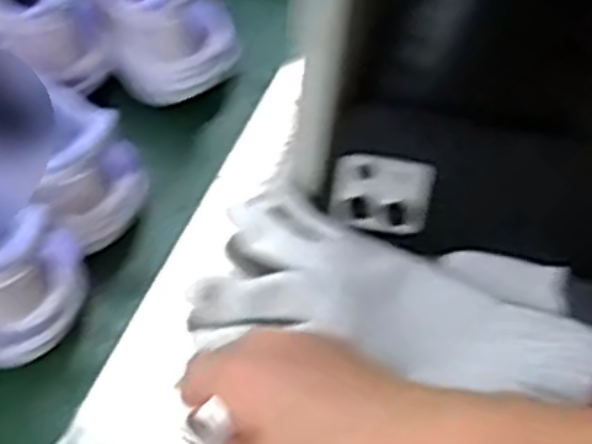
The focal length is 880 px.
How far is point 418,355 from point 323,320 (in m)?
0.050

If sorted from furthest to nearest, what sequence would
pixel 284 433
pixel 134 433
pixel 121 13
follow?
pixel 121 13, pixel 134 433, pixel 284 433

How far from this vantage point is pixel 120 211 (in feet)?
1.670

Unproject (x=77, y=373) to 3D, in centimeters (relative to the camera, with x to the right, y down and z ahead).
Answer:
(-12.7, 8.8, 50.8)

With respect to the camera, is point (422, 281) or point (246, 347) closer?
point (246, 347)

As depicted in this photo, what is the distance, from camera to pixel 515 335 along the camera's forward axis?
449mm

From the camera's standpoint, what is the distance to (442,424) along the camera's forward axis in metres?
0.358

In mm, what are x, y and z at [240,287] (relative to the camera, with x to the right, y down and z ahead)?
(-29, 34, 459)

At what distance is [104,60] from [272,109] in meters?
0.126

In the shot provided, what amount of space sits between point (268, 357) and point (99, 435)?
0.392 feet

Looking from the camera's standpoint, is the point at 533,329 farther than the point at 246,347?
Yes

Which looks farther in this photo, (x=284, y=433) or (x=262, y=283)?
(x=262, y=283)

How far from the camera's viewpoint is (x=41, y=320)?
46.3cm

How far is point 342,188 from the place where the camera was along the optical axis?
0.491 m

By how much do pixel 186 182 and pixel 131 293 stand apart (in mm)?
90

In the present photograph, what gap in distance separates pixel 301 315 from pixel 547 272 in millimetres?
138

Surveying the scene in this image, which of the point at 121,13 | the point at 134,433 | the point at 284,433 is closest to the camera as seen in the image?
the point at 284,433

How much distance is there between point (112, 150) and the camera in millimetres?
501

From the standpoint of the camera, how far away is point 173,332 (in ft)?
1.581

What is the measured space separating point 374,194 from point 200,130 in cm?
15.9

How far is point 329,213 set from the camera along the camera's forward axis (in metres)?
0.498

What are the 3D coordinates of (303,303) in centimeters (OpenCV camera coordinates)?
(0.3, 4.2, 45.5)

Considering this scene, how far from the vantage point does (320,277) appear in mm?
463
